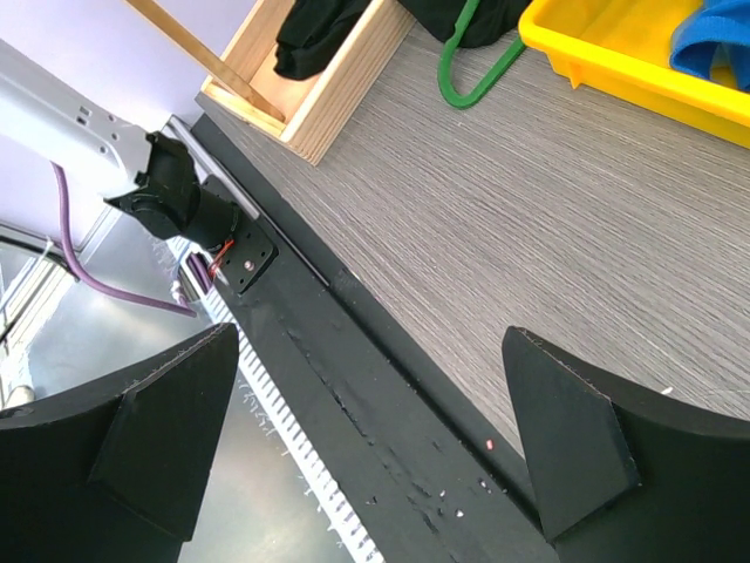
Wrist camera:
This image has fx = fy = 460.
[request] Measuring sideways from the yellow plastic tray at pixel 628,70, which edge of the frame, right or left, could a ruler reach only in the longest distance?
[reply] left
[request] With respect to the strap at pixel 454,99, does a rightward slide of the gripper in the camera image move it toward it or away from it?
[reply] toward it
